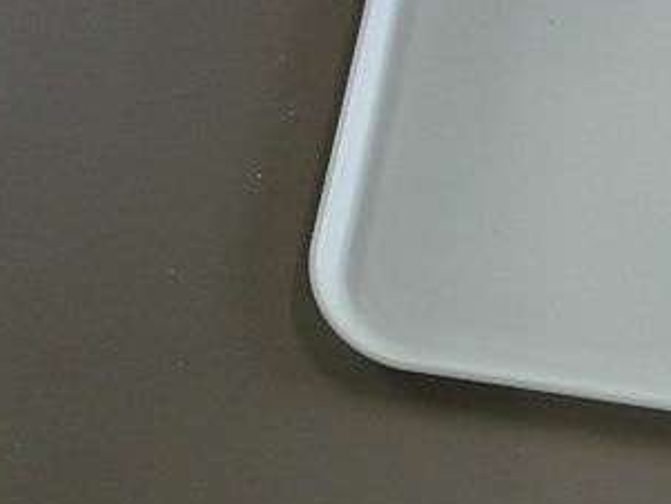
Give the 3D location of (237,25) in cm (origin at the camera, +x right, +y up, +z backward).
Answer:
(-3.3, 7.8, -36.1)

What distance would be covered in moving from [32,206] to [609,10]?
0.203 metres

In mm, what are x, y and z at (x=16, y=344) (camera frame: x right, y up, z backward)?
(-97, -28, -326)

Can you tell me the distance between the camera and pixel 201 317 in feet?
1.061

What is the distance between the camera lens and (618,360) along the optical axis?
0.304 metres

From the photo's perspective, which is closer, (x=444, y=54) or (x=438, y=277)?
(x=438, y=277)

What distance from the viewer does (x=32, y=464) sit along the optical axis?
31.2 cm

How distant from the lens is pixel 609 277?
0.314 metres

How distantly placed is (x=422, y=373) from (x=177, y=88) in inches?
5.07

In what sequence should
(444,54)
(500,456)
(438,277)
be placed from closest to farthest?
(500,456), (438,277), (444,54)

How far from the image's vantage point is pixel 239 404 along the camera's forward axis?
0.312 meters

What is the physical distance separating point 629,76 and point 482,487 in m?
0.146

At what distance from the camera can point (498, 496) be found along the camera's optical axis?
0.966 ft

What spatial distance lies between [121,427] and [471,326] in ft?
0.356

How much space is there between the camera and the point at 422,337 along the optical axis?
313mm

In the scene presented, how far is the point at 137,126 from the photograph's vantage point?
35.0 centimetres

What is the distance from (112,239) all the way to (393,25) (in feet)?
0.385

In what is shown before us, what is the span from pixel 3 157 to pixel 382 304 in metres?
0.135

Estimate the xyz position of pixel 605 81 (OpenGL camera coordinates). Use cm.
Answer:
(9.0, 5.7, -33.9)

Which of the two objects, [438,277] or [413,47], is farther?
[413,47]

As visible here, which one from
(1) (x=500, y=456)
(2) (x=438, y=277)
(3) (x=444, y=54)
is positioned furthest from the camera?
(3) (x=444, y=54)

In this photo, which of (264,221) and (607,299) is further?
(264,221)

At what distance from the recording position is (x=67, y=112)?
1.163 feet
